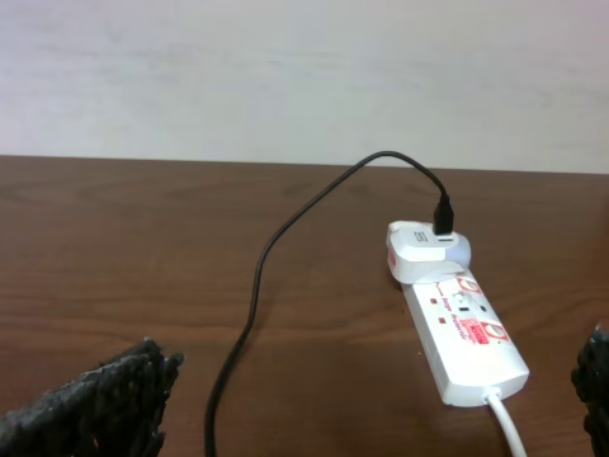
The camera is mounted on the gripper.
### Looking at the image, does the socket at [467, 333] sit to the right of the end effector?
Yes

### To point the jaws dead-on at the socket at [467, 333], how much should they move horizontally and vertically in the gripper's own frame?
7.5 cm right and 12.2 cm down

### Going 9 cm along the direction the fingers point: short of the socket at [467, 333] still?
Yes

